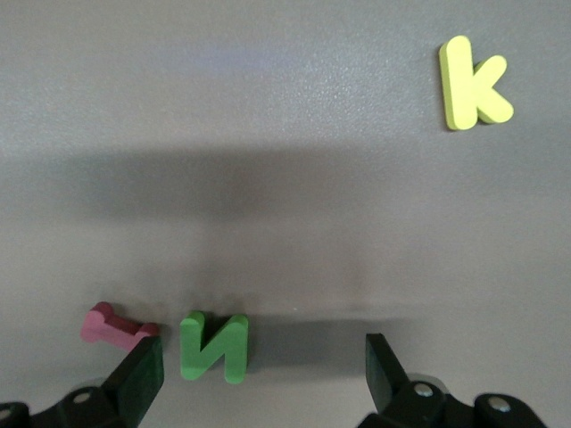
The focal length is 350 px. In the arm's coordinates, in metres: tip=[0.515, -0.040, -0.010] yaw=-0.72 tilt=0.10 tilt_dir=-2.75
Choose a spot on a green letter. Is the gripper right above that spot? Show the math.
Green letter: at (214, 347)
Spot straight below the gripper: (264, 341)
Gap right in the image ≈ -0.022 m
Gap up in the image ≈ 0.004 m
Image right, in the arm's axes = (cos(yaw), sin(yaw)) = (cos(-0.72), sin(-0.72)) = (0.752, -0.659)
Image up, in the arm's axes = (-sin(yaw), cos(yaw)) = (0.659, 0.752)
Move = gap right · image right + gap up · image up = -0.022 · (0.752, -0.659) + 0.004 · (0.659, 0.752) = (-0.014, 0.018) m
Target = tip + move = (0.515, -0.040) + (-0.014, 0.018) = (0.501, -0.022) m
Distance to move = √((-0.014)² + 0.018²) = 0.023 m
Lined up (within 0.02 m)? 0.023 ≥ 0.02, so no
